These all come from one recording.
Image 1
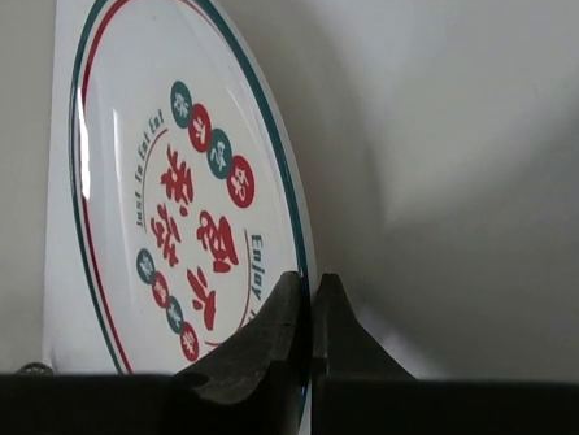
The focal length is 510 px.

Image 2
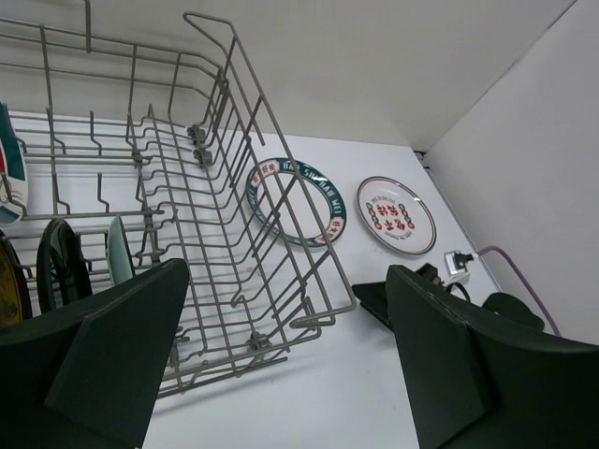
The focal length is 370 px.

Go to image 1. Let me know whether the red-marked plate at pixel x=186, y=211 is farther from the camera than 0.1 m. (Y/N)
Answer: Y
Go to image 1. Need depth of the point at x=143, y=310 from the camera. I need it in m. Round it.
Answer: 0.26 m
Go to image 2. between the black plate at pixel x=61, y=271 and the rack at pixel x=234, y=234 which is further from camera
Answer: The rack
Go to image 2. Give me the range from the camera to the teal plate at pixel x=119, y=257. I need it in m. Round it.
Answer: 0.32 m
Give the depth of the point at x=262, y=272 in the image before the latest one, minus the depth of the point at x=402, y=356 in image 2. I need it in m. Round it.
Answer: 0.05 m
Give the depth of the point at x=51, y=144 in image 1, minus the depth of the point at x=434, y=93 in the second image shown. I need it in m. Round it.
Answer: -0.43 m
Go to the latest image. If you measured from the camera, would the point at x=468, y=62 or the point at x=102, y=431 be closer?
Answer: The point at x=102, y=431
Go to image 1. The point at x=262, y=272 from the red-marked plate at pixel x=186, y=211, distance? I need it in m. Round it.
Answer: 0.05 m
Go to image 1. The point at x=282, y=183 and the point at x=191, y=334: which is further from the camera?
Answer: The point at x=191, y=334
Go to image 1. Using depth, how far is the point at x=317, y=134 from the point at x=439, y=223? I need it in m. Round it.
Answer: 0.05 m
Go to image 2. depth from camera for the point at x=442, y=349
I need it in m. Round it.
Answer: 0.09 m
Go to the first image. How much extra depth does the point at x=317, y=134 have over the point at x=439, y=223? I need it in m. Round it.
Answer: 0.03 m
